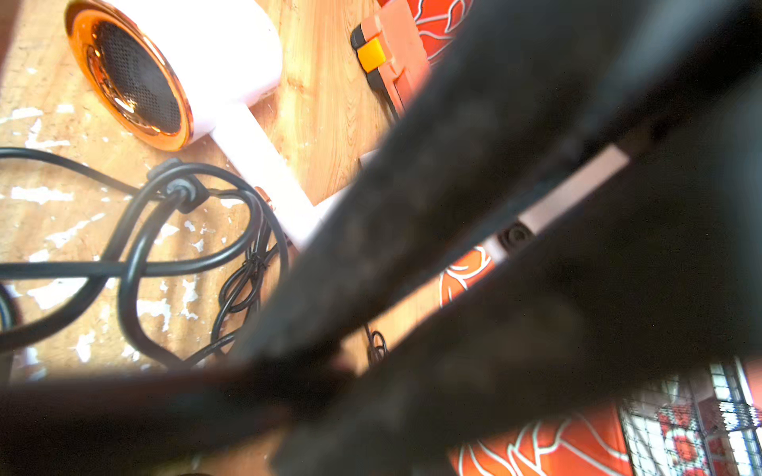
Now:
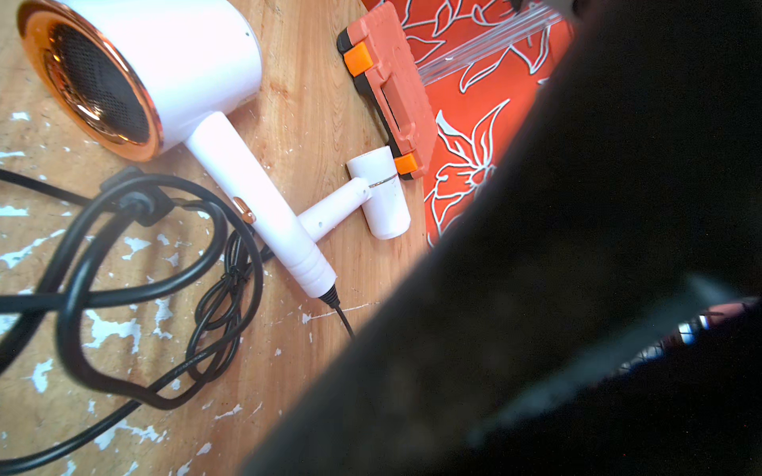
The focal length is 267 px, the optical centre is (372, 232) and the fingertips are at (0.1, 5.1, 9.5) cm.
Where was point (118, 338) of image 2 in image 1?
[150, 316]
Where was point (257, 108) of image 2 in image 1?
[275, 103]
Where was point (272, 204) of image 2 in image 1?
[290, 194]
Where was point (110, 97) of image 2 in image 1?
[144, 90]
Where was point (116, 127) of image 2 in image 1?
[149, 119]
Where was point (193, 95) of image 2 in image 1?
[221, 89]
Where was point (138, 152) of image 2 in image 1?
[169, 143]
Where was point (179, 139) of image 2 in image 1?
[206, 130]
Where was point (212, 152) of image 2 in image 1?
[235, 143]
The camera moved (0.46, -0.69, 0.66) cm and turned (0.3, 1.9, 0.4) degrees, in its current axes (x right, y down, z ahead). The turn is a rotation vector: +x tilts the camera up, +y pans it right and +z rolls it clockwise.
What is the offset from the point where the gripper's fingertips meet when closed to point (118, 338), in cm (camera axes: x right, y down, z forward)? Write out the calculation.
Match in image 1: (150, 316)
Lens distortion: small
Without the rotation = (150, 316) rotated by (-0.3, -1.9, -0.4) degrees = (135, 322)
Disparity in x = 135 - 118 = 17 px
Pixels from centre = 135 - 372 = -237 px
Depth = (focal length * move right - pixels from centre * move ahead) / disparity = (267 * 0.46 - (-237) * 0.66) / 17 = (122.82 - (-156.42)) / 17 = 279.24 / 17 = 16.4 cm
Right of the camera ≈ -15.7 cm
Down from the camera ≈ 6.1 cm
Offset = (right, down, depth) - fingertips = (-15.7, 6.1, 16.4) - (0.1, 5.1, 9.5) = (-15.8, 1.0, 6.9) cm
Would the fingertips close on that exact spot? no
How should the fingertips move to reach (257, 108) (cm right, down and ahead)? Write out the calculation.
Match in image 1: (275, 103)
Lens distortion: small
Without the rotation = (275, 103) rotated by (-0.3, -1.9, -0.4) degrees = (264, 104)
Disparity in x = 264 - 257 = 7 px, too small to triangulate
Depth ≈ 27.0 cm
Right of the camera ≈ -11.7 cm
Down from the camera ≈ -11.6 cm
Offset = (right, down, depth) - fingertips = (-11.7, -11.6, 27.0) - (0.1, 5.1, 9.5) = (-11.8, -16.7, 17.5) cm
Would the fingertips close on that exact spot? no
